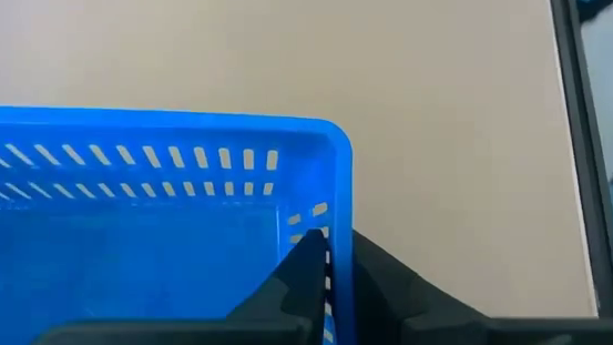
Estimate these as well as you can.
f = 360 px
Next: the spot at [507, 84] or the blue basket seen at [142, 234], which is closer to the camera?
the blue basket seen at [142, 234]
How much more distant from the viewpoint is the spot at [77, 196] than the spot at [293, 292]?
about 8.3cm
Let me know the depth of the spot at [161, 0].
about 21.7cm
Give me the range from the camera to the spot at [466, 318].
about 5.4cm
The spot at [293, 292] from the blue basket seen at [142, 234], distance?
about 11.6cm
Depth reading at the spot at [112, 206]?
about 15.8cm
